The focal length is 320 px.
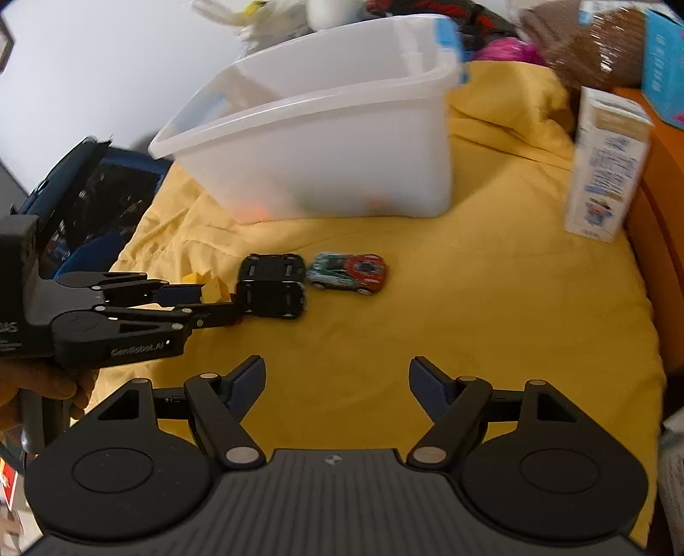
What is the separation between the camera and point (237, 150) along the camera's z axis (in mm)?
226

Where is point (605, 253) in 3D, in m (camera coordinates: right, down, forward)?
(0.205, -0.029, 0.184)

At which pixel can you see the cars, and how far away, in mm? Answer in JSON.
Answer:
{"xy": [274, 285], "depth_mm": 242}

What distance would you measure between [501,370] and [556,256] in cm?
10.1

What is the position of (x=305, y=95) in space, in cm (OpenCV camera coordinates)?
(-2.3, -11.9, 16.7)

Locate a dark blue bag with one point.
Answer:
[86, 193]

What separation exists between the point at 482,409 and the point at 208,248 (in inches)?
12.46

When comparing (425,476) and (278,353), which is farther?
(278,353)

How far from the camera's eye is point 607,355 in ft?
0.473

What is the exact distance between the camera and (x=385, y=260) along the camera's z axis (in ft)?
0.810

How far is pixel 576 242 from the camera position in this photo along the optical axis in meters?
0.199

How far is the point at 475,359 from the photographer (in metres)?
0.181

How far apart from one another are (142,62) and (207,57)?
0.718 feet

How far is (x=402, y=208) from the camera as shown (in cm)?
25.7

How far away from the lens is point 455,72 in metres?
0.140

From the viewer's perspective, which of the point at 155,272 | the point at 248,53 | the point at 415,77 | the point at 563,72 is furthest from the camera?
the point at 248,53

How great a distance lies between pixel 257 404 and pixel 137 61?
95.2 centimetres

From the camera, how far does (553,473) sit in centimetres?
4.5
